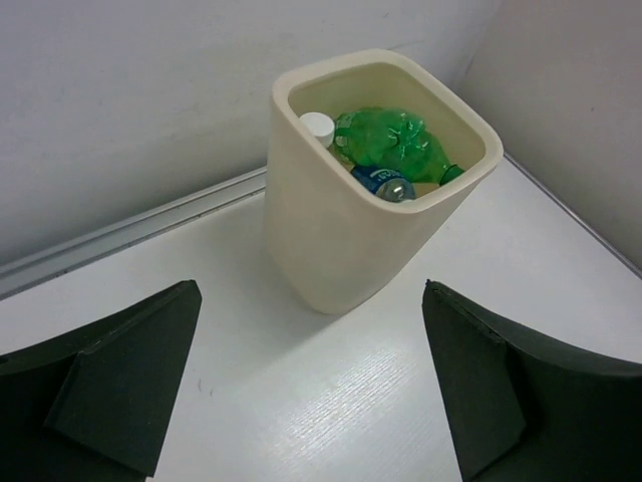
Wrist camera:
Operator: Is pixel <513, 448> further back in the scene than the white-capped bottle at <318, 125>? Answer yes or no.
Robot: no
Operator: Tell me the distance from the viewpoint to the bin at <341, 242>. (Unit: centimeters) Roughly is fine.
Robot: 39
Operator: Determine the distance from the white-capped bottle at <318, 125> to the bin at <341, 242>. (Unit: centimeters) Roughly is fine.
Robot: 13
Operator: In terms of depth, which comes first from the camera: pixel <623, 122> or pixel <26, 247>?
Robot: pixel <26, 247>
